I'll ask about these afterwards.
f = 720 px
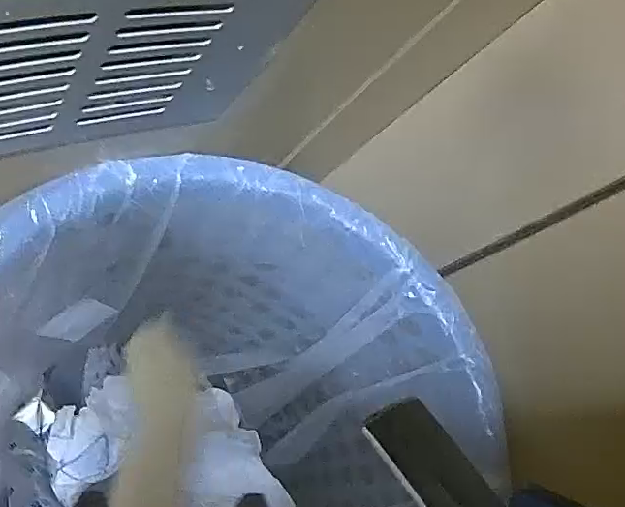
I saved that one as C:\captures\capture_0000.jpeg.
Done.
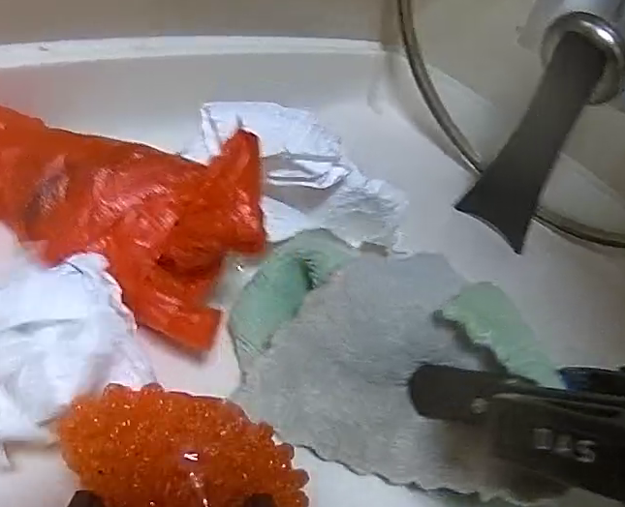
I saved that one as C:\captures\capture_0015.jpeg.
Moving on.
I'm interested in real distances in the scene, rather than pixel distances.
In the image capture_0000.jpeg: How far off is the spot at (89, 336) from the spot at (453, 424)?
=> 7.1 inches
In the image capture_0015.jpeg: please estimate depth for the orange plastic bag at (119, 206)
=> 9.9 inches
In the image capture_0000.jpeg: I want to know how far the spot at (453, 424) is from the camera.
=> 12.0 inches
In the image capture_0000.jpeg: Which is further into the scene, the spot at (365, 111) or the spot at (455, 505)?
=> the spot at (365, 111)
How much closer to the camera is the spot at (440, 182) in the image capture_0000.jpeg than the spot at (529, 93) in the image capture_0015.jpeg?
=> 11.2 inches
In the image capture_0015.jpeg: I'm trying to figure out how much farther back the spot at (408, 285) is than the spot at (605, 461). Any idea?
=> 3.4 inches
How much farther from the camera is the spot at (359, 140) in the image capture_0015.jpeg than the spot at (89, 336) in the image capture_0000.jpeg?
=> 8.6 inches
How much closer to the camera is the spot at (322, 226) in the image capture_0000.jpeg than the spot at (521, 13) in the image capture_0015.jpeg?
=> 11.6 inches
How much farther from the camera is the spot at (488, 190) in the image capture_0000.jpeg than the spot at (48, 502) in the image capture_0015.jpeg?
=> 3.6 inches
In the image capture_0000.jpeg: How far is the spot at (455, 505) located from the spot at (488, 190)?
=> 5.6 inches
